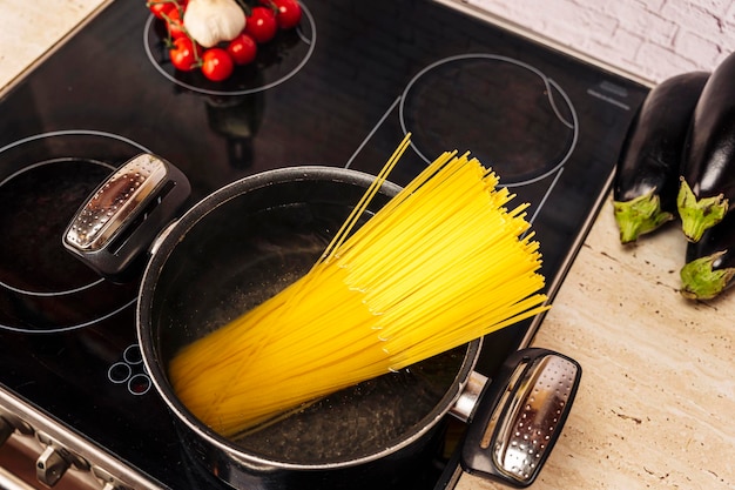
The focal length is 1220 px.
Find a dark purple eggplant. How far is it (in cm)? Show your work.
Position in the image: (654, 156)
Edges: (626, 242), (681, 74)
Span in pixels = √((681 − 626)² + (242 − 74)²) = 177 px
Real span ≈ 12.7 cm
Distance from the camera = focal length × real span ÷ span in pixels = 1220 × 12.7 ÷ 177 = 87.5 cm
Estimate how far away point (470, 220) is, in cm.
73.1
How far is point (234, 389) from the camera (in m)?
0.750
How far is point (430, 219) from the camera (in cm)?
74.4
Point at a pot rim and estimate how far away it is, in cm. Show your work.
Position in the image: (160, 370)
Edges: (174, 222), (388, 455)
Span in pixels = √((388 − 174)² + (455 − 222)²) = 316 px
Real span ≈ 19.1 cm
Distance from the camera = focal length × real span ÷ span in pixels = 1220 × 19.1 ÷ 316 = 73.7 cm
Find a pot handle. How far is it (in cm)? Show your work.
Position in the image: (520, 416)
Edges: (486, 476), (558, 354)
Span in pixels = √((558 − 486)² + (476 − 354)²) = 142 px
Real span ≈ 8.4 cm
Distance from the camera = focal length × real span ÷ span in pixels = 1220 × 8.4 ÷ 142 = 72.2 cm
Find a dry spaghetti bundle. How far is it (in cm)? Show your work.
Position in the image: (373, 299)
Edges: (187, 404), (525, 207)
Span in pixels = √((525 − 187)² + (404 − 207)²) = 391 px
Real span ≈ 24.0 cm
Distance from the camera = focal length × real span ÷ span in pixels = 1220 × 24.0 ÷ 391 = 74.9 cm
